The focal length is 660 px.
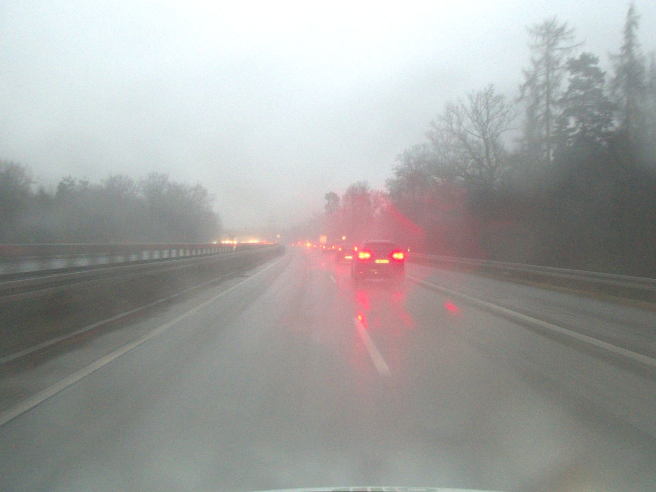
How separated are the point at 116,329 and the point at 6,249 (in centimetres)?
237

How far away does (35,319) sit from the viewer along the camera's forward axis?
1084 centimetres

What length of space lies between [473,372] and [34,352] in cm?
556

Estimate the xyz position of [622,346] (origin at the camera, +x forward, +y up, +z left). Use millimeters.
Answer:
(10090, -1483, -4545)

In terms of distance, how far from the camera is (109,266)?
1646 cm

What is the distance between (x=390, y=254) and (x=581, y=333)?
469 inches

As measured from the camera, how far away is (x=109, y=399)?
641cm

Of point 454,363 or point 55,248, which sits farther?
point 55,248

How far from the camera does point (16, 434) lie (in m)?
5.34

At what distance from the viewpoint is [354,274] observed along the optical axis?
23439 millimetres

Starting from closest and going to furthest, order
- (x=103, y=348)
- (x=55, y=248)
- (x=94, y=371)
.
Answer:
(x=94, y=371), (x=103, y=348), (x=55, y=248)

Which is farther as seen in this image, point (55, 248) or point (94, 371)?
point (55, 248)

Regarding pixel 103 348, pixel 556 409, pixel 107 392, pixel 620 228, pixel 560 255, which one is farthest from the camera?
pixel 560 255

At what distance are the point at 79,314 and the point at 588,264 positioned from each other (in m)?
25.1

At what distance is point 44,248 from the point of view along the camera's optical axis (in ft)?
39.1

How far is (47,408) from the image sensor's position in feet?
20.7

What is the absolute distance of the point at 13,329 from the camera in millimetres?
9759

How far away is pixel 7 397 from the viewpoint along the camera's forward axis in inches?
263

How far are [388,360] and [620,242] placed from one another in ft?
73.1

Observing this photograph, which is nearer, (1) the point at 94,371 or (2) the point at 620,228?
(1) the point at 94,371

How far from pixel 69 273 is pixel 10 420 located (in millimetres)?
8210

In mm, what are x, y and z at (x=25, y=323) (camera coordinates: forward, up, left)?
(10649, -1169, 4781)

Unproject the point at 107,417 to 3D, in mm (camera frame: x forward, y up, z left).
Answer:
(5798, -1414, 1904)
